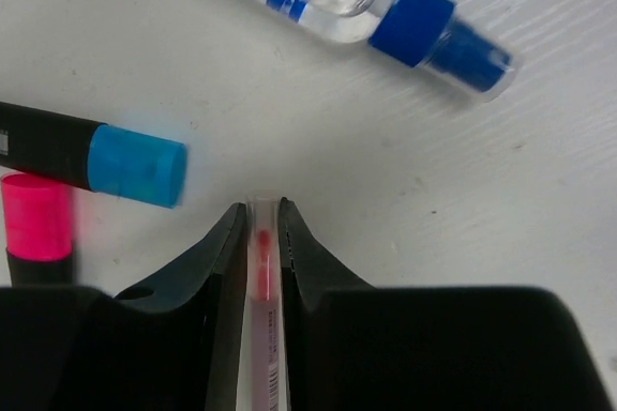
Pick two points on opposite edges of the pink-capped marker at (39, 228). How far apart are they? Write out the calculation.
Real size ≈ 2.6 cm
Endpoints: (4, 230), (72, 227)
Size in pixels = √((72 − 4)² + (230 − 227)²) = 68 px
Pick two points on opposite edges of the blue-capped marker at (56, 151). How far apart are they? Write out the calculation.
Real size ≈ 2.4 cm
Endpoints: (51, 177), (65, 116)
Size in pixels = √((65 − 51)² + (177 − 116)²) = 63 px
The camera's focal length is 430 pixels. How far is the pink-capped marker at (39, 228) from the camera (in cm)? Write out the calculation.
Distance = focal length × real size / size in pixels = 430 × 2.6 / 68 = 16.4 cm
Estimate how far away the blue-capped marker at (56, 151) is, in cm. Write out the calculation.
Distance = focal length × real size / size in pixels = 430 × 2.4 / 63 = 16.4 cm
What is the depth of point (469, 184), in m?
0.150
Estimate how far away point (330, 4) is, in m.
0.121
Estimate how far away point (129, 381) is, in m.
0.043
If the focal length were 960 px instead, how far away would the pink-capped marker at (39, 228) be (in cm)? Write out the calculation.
Distance = focal length × real size / size in pixels = 960 × 2.6 / 68 = 36.7 cm
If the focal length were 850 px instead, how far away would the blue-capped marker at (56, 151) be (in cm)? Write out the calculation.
Distance = focal length × real size / size in pixels = 850 × 2.4 / 63 = 32.4 cm
